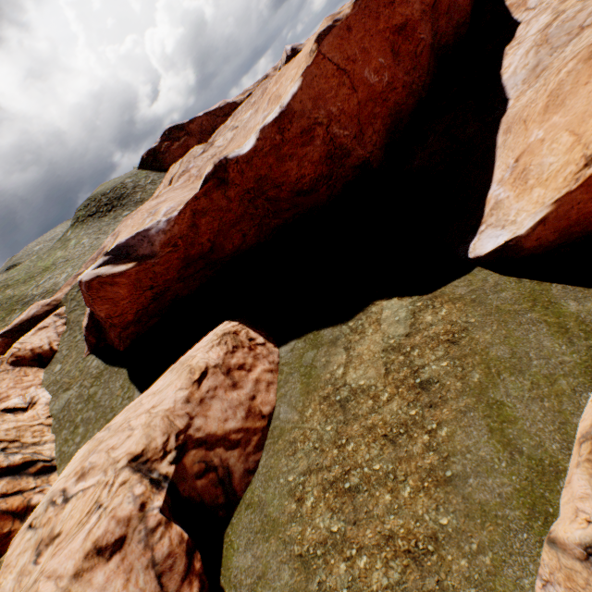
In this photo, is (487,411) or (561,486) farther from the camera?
(487,411)

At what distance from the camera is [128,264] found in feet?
59.6

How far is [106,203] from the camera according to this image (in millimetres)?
52062

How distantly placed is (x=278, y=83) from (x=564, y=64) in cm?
1510

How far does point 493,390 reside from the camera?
31.1 ft

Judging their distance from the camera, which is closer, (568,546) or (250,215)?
(568,546)

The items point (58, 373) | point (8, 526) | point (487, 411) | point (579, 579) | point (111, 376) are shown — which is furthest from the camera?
point (58, 373)

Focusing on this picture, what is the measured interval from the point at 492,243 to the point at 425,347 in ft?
16.5

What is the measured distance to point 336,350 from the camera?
1325cm

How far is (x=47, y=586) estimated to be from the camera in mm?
7977

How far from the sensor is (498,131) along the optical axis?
1453 cm

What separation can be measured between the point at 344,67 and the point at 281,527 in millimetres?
21855

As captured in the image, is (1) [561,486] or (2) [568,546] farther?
(1) [561,486]

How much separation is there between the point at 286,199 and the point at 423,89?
14.0m

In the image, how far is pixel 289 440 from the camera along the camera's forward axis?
11.4 metres

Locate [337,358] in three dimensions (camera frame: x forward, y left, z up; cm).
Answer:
(1294, -180, -273)

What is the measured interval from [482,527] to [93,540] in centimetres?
1063

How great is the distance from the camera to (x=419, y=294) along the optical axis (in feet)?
43.3

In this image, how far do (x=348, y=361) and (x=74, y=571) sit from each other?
34.7ft

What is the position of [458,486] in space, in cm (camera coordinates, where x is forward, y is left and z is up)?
(830, -455, -533)

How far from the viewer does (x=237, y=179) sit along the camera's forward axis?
17.4 meters

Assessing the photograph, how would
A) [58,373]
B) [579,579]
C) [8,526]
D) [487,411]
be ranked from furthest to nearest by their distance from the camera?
[58,373] → [8,526] → [487,411] → [579,579]

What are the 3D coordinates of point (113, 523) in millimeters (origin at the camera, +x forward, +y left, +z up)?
(8648, 5338, -6635)
